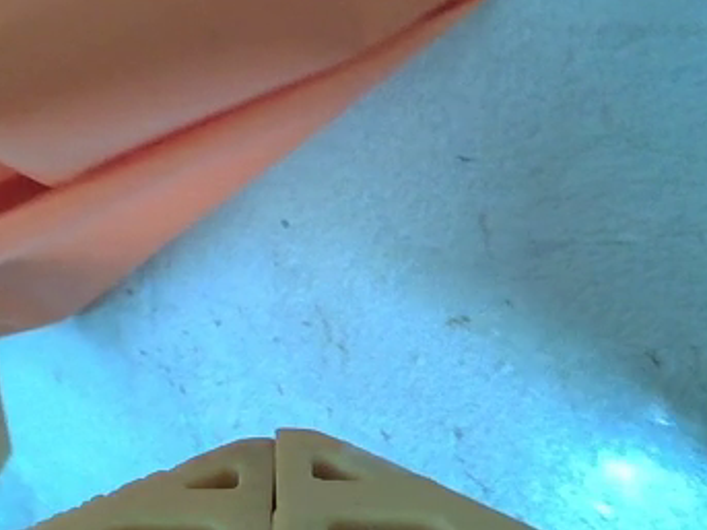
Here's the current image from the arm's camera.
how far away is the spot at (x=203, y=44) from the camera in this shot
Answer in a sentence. The spot at (x=203, y=44) appears at a camera distance of 8.0cm.
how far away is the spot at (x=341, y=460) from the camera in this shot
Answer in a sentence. The spot at (x=341, y=460) is at a depth of 8.6cm.
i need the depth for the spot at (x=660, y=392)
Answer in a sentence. The spot at (x=660, y=392) is at a depth of 9.6cm.
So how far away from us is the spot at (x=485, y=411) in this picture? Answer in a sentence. Seen from the camera, the spot at (x=485, y=411) lies at a depth of 11.5cm.
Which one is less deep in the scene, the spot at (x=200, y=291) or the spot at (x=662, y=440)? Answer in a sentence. Comparing the spot at (x=200, y=291) and the spot at (x=662, y=440), the smaller distance from the camera belongs to the spot at (x=662, y=440).
